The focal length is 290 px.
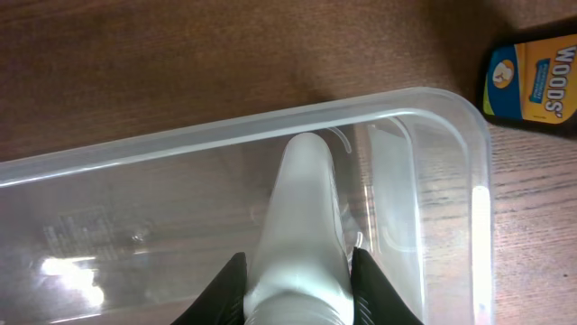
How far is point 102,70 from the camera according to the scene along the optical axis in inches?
6.49

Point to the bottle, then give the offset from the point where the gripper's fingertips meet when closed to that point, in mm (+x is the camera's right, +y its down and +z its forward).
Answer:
[302, 208], offset (6, -20, -1)

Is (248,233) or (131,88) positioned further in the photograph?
(248,233)

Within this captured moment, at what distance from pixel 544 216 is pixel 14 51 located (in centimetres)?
34.0

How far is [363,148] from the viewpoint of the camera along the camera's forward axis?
0.178 meters

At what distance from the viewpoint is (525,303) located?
8.33 inches

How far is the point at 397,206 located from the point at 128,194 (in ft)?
0.560

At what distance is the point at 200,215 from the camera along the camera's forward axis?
0.188 m

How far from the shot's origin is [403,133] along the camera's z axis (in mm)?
175

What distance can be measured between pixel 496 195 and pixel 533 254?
0.183 feet

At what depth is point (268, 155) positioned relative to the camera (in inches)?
7.04

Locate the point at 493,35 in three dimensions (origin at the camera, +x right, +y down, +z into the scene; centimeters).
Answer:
(11.8, -7.2, 16.5)

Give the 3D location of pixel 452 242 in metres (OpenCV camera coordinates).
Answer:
(0.113, 0.055, 0.197)

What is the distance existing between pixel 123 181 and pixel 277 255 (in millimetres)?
145

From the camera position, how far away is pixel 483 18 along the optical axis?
16.3 cm

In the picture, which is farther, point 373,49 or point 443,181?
point 443,181

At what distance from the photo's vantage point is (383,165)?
181mm

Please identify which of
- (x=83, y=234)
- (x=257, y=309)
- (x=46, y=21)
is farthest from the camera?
(x=83, y=234)
